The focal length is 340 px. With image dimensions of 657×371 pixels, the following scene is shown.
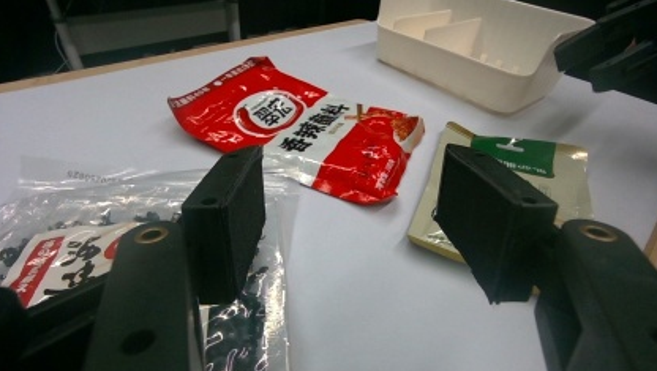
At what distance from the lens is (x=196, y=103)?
32.4cm

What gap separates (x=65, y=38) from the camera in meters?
1.349

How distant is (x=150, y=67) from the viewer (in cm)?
42.6

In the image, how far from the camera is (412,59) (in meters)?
0.442

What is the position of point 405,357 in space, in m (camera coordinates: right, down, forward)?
(0.040, 0.089, 0.176)

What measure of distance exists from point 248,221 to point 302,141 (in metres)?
0.218

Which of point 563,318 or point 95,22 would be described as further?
point 95,22

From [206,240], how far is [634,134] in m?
0.489

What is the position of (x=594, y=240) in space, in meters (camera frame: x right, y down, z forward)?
(0.053, 0.011, 0.067)

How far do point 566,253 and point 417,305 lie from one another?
0.144 meters

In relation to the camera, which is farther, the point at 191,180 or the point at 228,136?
the point at 228,136

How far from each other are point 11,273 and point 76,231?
33 millimetres

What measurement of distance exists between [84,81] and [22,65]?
1792 mm

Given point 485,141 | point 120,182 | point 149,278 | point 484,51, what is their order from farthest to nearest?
point 484,51
point 485,141
point 120,182
point 149,278

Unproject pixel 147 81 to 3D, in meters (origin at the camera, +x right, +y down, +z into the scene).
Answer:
(-0.209, -0.120, 0.395)

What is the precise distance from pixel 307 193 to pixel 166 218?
101 mm

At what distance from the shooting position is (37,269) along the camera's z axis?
17.2 centimetres

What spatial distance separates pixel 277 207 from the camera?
0.250 metres

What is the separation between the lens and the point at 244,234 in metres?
0.086

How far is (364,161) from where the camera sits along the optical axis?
27.8 centimetres

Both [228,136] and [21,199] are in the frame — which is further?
[228,136]

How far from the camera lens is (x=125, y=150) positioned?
0.290 m

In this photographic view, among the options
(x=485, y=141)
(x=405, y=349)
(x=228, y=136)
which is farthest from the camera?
(x=485, y=141)
